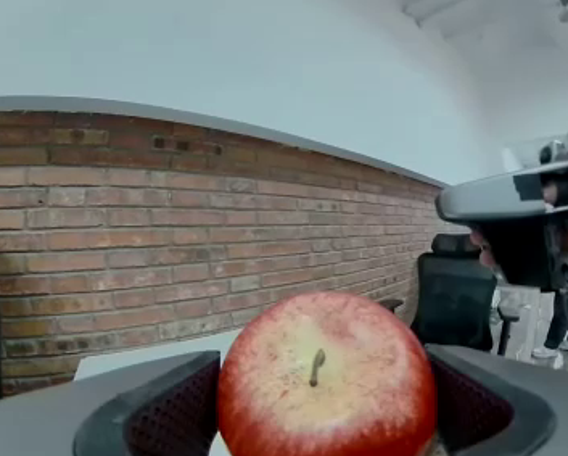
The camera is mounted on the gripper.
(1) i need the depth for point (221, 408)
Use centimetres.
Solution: 7.9 centimetres from the camera.
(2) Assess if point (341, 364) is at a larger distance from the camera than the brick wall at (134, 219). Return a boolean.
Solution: False
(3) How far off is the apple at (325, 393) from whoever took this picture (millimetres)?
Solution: Roughly 68 millimetres.
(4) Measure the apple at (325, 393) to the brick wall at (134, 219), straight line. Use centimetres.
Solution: About 75.0 centimetres, straight-line.
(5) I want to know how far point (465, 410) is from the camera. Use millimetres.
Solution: Approximately 55 millimetres.
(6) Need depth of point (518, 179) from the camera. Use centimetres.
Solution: I'd say 11.9 centimetres.
